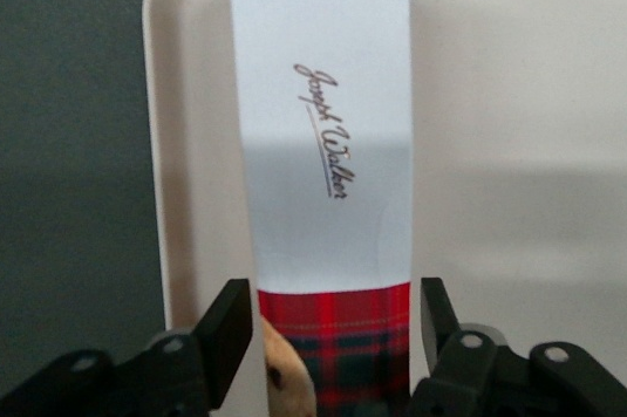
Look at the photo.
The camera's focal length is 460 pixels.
Along the camera's viewing axis, the red cookie box located at (320, 117) is 10.3 centimetres out.
I need to move sideways to line up with the pale beige tray located at (550, 151), and the move is 8.9 centimetres to the right.
To be level with the pale beige tray located at (550, 151), the gripper must still advance 3.1 centimetres.
